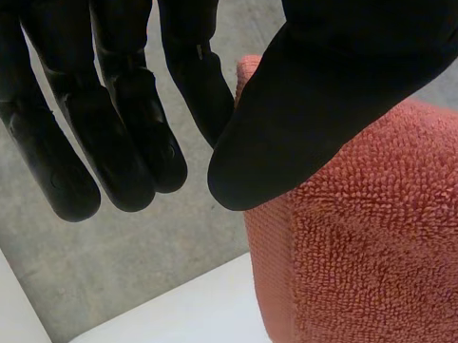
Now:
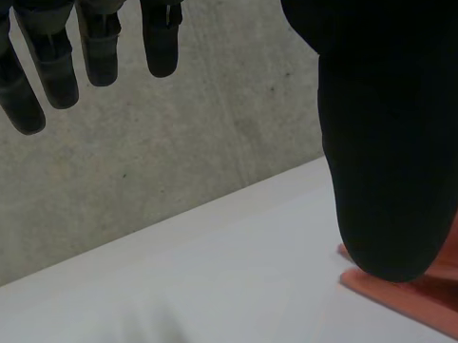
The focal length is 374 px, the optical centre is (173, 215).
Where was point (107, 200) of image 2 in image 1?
[198, 233]
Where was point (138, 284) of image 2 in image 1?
[252, 317]
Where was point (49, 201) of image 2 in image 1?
[143, 238]
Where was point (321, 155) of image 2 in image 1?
hidden
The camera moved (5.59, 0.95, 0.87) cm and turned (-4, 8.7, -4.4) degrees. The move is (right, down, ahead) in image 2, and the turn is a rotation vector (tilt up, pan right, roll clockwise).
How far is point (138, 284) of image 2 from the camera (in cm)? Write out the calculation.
Match in image 1: (252, 317)
Lens distortion: small
With the camera's turn undone = (252, 317) rotated by (4, -8.7, 4.4) degrees = (187, 291)
Disparity in x = 187 - 138 = 49 px
Pixels from centre = 187 - 173 = 14 px
Depth = (focal length · move right - pixels from centre · move ahead) / disparity = (374 · 5.59 - 14 · 0.87) / 49 = (2090.66 - 12.18) / 49 = 2078.48 / 49 = 42.4 cm
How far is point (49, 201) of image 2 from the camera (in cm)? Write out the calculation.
Match in image 1: (143, 238)
Lens distortion: small
With the camera's turn undone = (143, 238) rotated by (4, -8.7, 4.4) degrees = (84, 207)
Disparity in x = 84 - 49 = 35 px
Pixels from centre = 84 - 173 = -89 px
Depth = (focal length · move right - pixels from centre · move ahead) / disparity = (374 · 5.59 - (-89) · 0.87) / 35 = (2090.66 - (-77.43)) / 35 = 2168.09 / 35 = 61.9 cm
